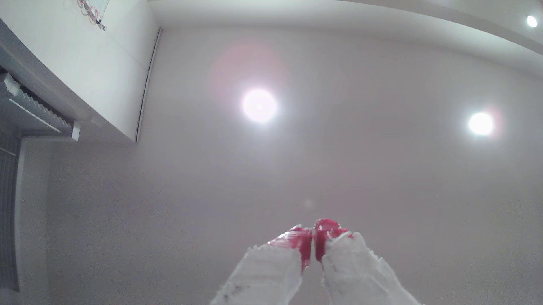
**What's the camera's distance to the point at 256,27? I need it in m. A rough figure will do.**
approx. 1.56 m

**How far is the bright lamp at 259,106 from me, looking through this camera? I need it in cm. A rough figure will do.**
approx. 149 cm

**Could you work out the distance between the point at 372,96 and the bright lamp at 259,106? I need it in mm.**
approx. 503 mm

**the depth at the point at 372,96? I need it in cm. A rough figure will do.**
approx. 151 cm

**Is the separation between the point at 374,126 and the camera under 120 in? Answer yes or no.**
yes

